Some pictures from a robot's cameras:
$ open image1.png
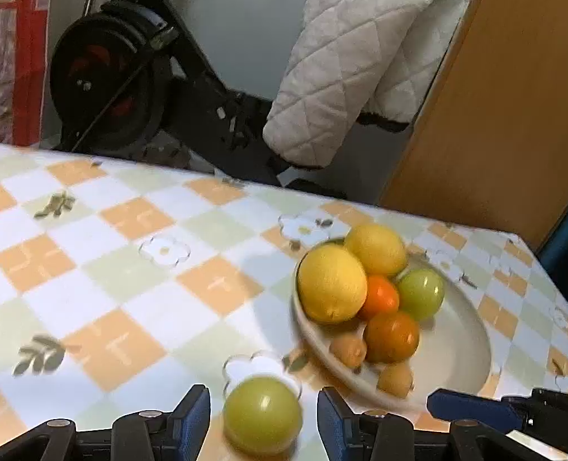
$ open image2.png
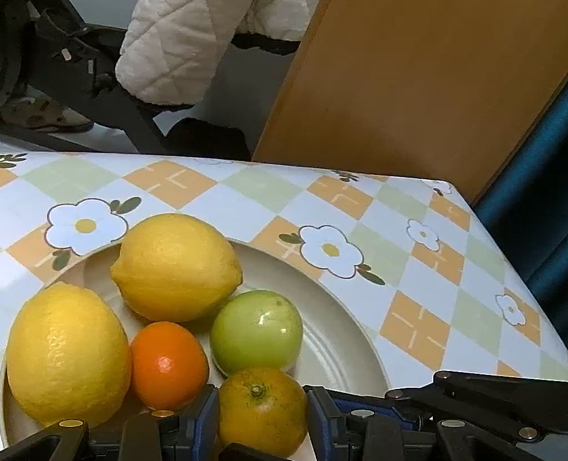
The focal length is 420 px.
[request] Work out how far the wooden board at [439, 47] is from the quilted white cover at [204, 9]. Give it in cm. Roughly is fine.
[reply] Approximately 33 cm
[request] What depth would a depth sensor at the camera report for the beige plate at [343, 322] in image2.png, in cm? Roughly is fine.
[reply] Approximately 24 cm
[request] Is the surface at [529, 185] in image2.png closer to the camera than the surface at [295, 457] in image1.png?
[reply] No
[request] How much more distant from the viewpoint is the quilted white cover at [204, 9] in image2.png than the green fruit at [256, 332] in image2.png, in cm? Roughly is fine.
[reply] Approximately 36 cm
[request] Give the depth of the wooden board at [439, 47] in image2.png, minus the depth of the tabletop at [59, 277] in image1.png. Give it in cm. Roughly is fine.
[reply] 15 cm
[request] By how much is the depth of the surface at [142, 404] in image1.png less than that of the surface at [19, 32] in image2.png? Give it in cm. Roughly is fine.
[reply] 53 cm
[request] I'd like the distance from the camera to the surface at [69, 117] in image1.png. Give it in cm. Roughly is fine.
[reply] Approximately 122 cm
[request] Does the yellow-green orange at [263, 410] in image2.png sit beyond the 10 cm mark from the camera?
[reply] Yes
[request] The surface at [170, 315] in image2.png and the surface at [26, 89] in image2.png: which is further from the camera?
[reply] The surface at [26, 89] in image2.png
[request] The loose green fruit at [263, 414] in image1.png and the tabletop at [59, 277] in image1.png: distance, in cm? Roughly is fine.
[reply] Approximately 20 cm
